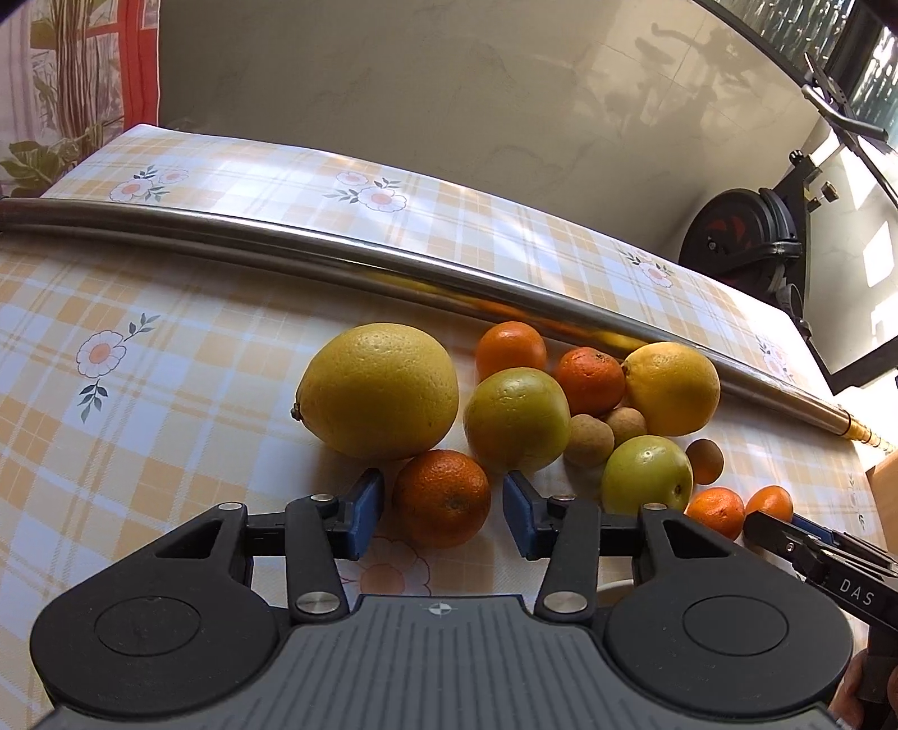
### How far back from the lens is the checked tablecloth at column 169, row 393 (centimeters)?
17.2 cm.

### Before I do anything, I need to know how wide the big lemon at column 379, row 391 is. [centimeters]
6.2 cm.

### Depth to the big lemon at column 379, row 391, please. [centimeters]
15.3 cm.

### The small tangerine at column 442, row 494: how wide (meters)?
0.038 m.

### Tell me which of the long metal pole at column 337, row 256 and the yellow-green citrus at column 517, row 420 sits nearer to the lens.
The yellow-green citrus.

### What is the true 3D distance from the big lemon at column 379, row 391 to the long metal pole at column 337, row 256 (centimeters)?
10.9 cm.

